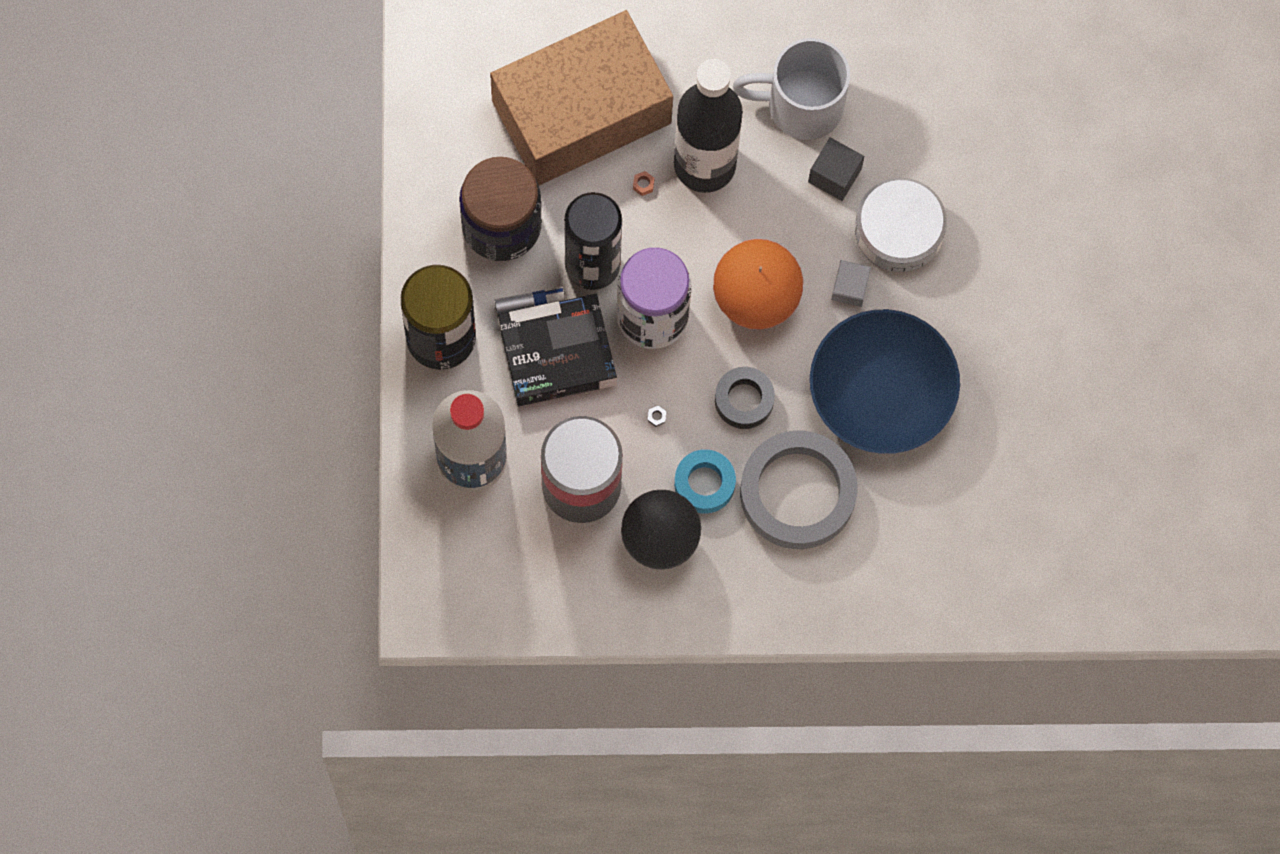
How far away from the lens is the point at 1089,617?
11.197 ft

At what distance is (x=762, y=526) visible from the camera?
11.176 feet

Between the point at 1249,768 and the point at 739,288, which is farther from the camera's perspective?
the point at 739,288

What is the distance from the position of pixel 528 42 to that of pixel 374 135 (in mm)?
728

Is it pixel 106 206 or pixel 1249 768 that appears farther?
pixel 106 206

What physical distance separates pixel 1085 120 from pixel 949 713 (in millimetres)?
817

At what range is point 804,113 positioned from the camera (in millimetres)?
3470

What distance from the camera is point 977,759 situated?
9.221ft

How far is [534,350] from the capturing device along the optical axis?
11.308 feet

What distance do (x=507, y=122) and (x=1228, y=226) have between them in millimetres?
692

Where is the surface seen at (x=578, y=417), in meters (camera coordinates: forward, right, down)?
(3.345, -0.056, -0.009)

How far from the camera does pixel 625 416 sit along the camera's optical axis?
3458mm

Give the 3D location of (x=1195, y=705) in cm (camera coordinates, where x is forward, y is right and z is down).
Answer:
(409.1, 61.4, 30.8)

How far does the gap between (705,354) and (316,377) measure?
821 millimetres

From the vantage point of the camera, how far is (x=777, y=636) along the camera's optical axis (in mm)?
3403

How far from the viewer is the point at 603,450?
3335 mm
